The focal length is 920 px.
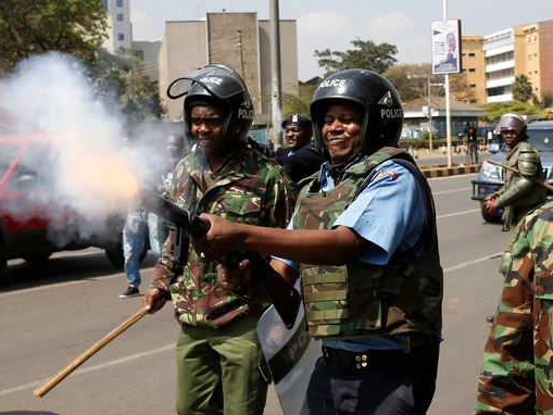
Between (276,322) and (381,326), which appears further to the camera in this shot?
(276,322)

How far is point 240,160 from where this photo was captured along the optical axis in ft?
12.9

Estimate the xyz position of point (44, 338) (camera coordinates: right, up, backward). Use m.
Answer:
(-1.96, -1.11, -7.90)

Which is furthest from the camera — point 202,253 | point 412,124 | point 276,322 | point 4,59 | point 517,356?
point 412,124

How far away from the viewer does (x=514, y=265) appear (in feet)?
6.98

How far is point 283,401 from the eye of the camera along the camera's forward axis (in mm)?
3320

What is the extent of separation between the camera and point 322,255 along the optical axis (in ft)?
8.56

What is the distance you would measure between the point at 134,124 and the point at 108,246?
3.57 m

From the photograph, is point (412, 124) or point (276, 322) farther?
point (412, 124)

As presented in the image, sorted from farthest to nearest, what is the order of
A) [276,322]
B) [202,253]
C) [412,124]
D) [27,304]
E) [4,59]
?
1. [412,124]
2. [4,59]
3. [27,304]
4. [276,322]
5. [202,253]

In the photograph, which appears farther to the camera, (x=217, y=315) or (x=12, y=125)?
(x=12, y=125)

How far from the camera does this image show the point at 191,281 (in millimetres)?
3801

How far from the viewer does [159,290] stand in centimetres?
409

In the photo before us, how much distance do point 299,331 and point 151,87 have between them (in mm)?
33224

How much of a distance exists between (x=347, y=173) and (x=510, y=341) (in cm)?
93

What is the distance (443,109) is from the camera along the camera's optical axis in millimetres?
71619

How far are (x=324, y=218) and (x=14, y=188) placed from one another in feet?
27.7

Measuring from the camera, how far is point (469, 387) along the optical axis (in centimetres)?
602

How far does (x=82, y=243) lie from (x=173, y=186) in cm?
796

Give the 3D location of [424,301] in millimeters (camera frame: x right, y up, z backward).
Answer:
(454, -289, -2807)

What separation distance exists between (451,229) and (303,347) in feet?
37.6

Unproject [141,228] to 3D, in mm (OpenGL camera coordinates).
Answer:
(-1448, -230, -10019)

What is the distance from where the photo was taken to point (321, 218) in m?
2.87
